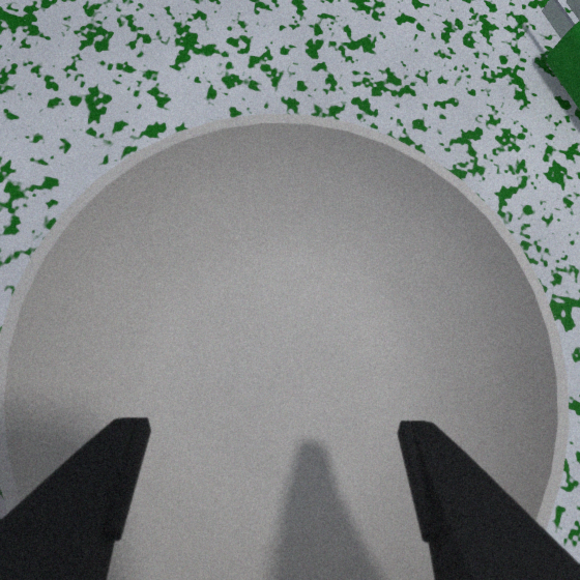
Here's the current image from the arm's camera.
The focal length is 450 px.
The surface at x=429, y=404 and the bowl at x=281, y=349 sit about 4.9 centimeters from each other.
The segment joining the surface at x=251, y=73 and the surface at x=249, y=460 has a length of 13.7 centimeters.
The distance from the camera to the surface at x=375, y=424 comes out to 14.1 centimeters.
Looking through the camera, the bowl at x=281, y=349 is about 14.3 centimeters away.
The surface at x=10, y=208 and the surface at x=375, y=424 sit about 13.7 centimeters from each other.
